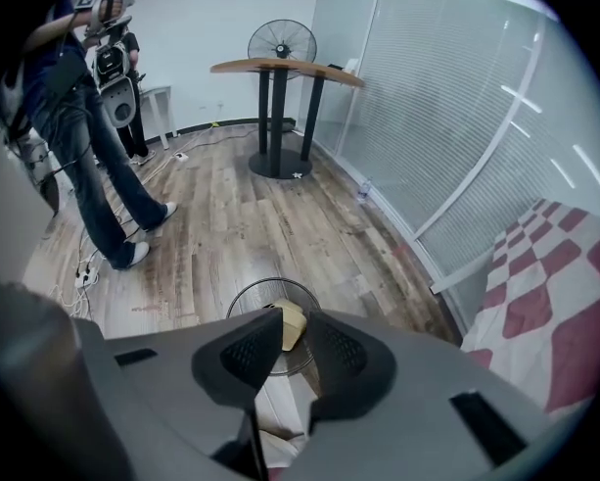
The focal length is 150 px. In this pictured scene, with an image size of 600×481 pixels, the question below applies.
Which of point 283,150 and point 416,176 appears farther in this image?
point 283,150

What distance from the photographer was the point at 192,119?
1463mm

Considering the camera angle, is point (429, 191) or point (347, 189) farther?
point (347, 189)

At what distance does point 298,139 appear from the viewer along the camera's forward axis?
1.63 m

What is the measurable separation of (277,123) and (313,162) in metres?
0.62

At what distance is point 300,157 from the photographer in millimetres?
1272

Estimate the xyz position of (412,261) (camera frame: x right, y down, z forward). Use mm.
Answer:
(731, 136, 827)

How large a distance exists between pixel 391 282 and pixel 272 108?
3.960 feet

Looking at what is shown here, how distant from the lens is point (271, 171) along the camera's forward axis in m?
1.06

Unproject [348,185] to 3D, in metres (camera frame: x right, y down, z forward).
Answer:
(0.415, -0.463, 1.174)

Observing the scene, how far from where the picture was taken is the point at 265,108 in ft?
3.10

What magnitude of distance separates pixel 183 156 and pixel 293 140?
1236mm

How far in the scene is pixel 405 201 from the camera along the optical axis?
0.85 metres

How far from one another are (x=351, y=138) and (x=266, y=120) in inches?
29.87

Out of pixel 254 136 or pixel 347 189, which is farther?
pixel 254 136

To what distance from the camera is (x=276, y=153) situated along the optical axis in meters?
0.94

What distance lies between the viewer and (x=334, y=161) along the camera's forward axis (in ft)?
4.60
